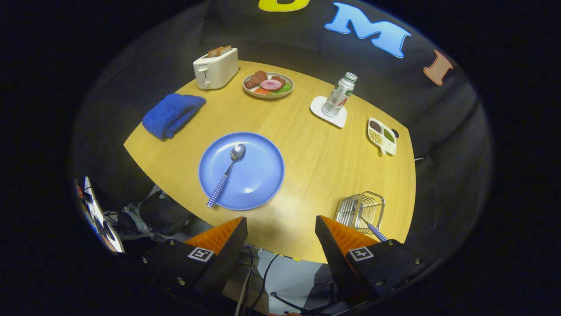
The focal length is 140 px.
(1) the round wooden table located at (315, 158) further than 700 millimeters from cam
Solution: no
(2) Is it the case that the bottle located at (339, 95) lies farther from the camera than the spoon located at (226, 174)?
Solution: yes
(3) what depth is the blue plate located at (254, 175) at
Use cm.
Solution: 32.7 centimeters
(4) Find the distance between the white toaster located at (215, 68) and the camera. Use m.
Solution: 0.340 meters
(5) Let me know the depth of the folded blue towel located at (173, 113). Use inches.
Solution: 11.7 inches
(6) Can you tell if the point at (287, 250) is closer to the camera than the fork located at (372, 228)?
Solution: no
